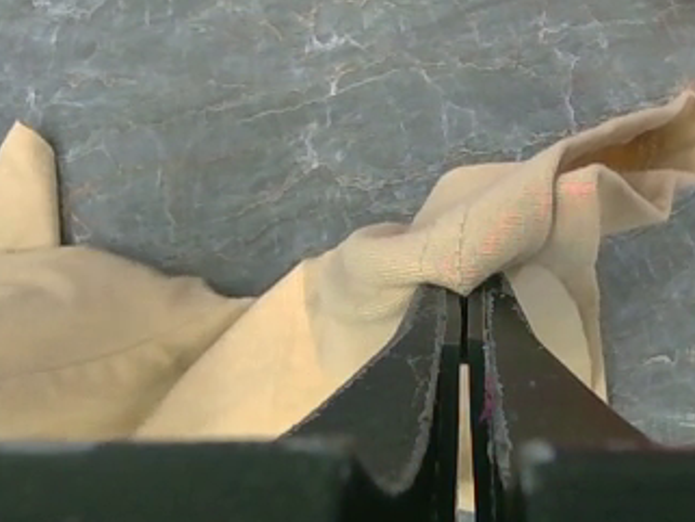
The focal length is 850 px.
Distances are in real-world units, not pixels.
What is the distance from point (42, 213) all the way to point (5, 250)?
0.028m

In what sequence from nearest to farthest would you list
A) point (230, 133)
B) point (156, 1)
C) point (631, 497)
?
point (631, 497) < point (230, 133) < point (156, 1)

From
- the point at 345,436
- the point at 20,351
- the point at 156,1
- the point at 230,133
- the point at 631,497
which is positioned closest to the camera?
the point at 631,497

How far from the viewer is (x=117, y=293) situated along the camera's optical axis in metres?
0.470

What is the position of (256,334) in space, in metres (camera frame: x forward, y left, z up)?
(0.420, 0.042, -0.034)

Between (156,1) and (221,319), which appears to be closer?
(221,319)

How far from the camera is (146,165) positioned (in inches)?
20.19

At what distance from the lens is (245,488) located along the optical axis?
0.114ft

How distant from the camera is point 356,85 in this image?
48.3 centimetres

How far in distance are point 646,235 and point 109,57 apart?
1.111 feet

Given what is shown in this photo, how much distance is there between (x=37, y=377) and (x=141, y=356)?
0.047m

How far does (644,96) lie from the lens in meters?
0.431

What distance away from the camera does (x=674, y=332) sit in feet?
1.335

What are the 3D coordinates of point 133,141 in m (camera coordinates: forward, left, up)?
(0.518, 0.125, 0.071)

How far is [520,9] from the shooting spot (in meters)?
0.461

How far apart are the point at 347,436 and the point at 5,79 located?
0.535m

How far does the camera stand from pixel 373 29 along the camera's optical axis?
0.486 meters

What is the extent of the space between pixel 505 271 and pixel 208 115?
1.292ft

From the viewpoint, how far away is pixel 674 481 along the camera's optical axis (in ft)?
0.106

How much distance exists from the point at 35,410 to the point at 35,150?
6.66 inches

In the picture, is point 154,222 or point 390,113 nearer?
point 390,113

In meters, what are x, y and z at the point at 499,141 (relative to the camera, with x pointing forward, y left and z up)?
(0.451, -0.082, 0.064)

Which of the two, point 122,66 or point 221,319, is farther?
point 122,66
